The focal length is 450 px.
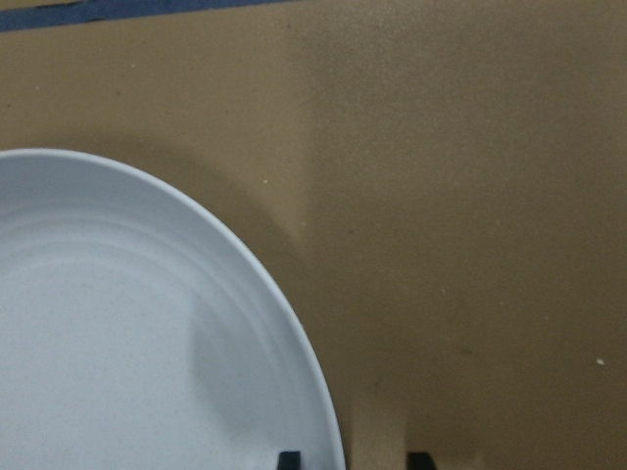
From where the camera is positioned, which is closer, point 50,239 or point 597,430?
point 597,430

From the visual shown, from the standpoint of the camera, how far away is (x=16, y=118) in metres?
0.192

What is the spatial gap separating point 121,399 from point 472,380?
0.128 m

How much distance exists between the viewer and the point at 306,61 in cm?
17.2

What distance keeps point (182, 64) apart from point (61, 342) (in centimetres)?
11.9

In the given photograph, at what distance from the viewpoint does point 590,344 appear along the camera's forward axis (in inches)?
5.87

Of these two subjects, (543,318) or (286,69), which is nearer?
(543,318)

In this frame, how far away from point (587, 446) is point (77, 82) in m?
0.233

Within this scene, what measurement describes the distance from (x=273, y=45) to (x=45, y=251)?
4.71 inches

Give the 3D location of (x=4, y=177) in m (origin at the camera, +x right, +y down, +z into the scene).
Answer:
(-0.114, -0.021, 0.166)

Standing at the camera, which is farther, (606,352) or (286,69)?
(286,69)

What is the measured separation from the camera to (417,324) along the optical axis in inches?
6.26

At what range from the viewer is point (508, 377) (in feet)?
0.501

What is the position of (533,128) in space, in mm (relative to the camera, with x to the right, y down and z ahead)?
(76, -36, 156)

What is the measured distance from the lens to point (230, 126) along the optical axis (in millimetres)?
175

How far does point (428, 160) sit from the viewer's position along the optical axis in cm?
16.2

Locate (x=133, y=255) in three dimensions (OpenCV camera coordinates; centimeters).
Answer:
(-6.8, 0.8, 17.1)

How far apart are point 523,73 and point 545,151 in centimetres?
2.8

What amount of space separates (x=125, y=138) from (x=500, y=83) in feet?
0.473

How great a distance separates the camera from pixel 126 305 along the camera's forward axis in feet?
0.563

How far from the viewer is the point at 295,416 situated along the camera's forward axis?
5.96 inches
